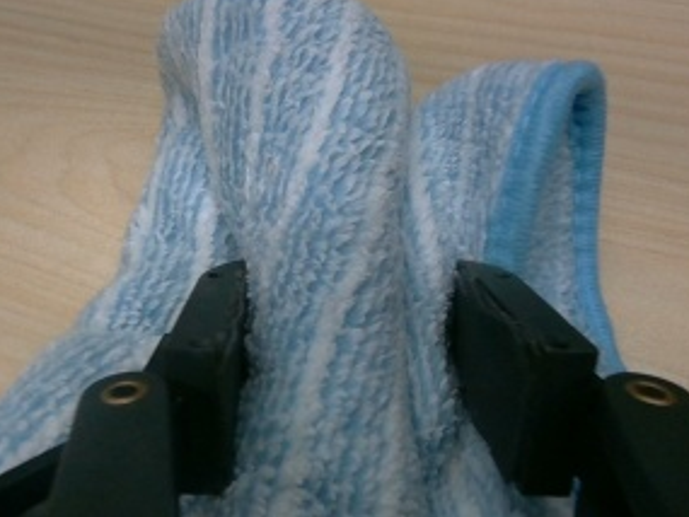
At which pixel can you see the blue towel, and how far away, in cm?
(327, 221), 8.7 cm

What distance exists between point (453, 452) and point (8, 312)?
0.104m

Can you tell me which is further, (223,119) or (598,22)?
(598,22)

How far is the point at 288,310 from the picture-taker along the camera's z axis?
0.273ft

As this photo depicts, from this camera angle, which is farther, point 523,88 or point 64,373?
point 523,88

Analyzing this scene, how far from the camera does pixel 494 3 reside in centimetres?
18.2

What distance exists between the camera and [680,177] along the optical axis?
143 mm

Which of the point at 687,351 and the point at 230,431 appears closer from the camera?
the point at 230,431

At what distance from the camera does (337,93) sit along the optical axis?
0.318 ft

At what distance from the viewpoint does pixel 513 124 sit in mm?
99

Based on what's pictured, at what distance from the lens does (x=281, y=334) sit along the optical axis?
0.082 meters

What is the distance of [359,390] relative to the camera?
78 millimetres

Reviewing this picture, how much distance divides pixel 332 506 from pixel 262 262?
39 millimetres

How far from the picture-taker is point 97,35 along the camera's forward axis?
0.565 ft

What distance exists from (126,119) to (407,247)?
0.102 metres

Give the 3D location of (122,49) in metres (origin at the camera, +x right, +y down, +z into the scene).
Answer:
(-0.073, -0.069, 0.168)

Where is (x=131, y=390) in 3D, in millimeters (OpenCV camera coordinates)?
(-26, 16, 63)
